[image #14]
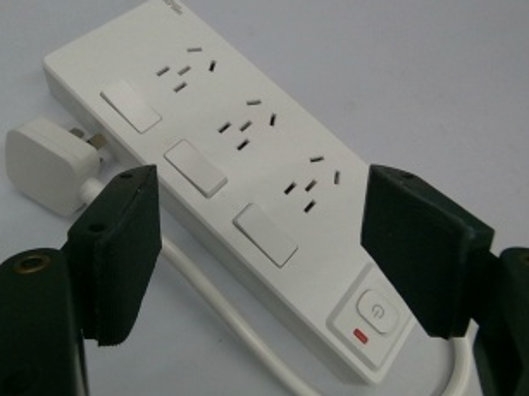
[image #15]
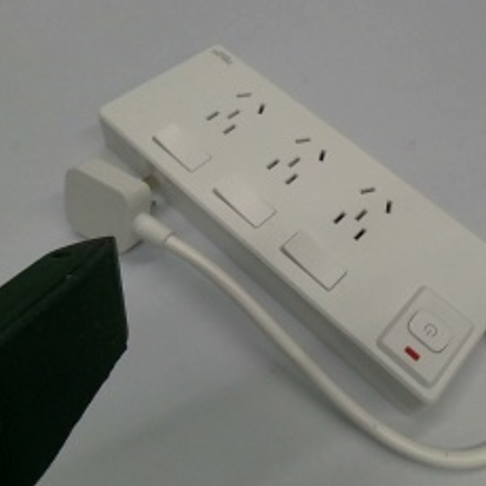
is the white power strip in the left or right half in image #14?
left
